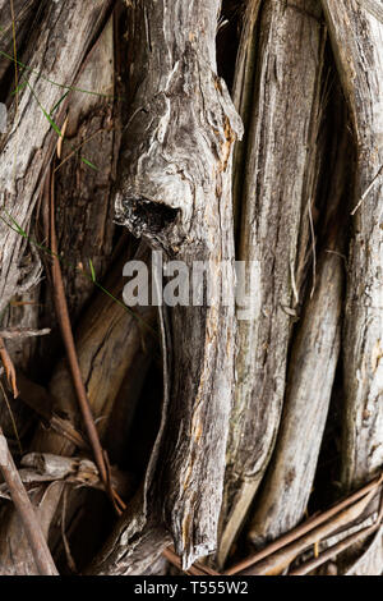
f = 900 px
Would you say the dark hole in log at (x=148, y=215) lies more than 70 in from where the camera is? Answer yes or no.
No
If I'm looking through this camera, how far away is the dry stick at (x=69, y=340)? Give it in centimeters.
102.0 cm
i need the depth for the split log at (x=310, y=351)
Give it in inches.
41.1 in
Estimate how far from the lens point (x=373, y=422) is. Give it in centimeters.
105.2 cm
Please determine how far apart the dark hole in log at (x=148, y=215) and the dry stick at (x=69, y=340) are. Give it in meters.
0.214 m
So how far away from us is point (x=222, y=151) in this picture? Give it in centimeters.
88.5 cm
